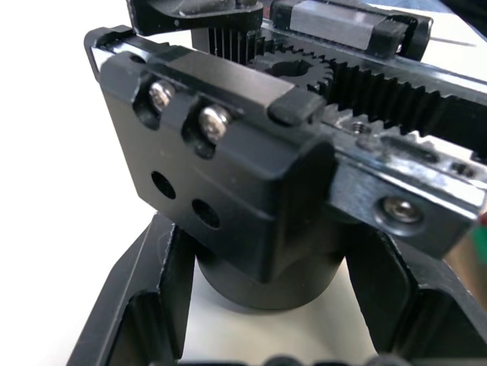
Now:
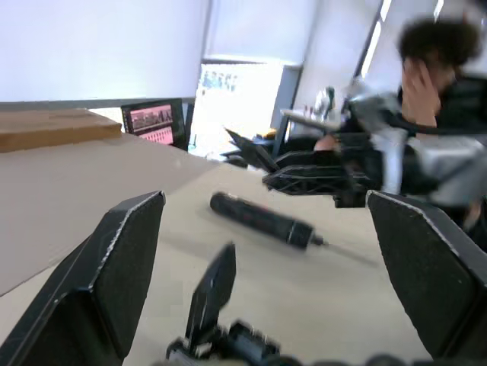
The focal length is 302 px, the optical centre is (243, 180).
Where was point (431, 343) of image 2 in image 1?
on the gripper
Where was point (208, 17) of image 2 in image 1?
out of view
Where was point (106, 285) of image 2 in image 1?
on the gripper
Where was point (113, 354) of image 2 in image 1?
on the gripper
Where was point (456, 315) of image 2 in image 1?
on the gripper
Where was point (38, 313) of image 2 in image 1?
on the gripper
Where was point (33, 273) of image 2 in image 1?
out of view
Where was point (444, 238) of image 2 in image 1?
on the gripper
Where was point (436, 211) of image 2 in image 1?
on the gripper
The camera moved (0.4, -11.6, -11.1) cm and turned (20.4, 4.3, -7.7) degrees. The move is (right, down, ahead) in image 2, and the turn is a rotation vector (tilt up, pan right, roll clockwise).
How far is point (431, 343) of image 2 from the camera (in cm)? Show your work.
Same point in image 1: it moves with the camera, so can't triangulate
Estimated depth ≈ 7.0 cm
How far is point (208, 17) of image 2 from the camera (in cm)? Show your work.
Same point in image 1: out of view, so can't triangulate
Estimated depth ≈ 111.5 cm
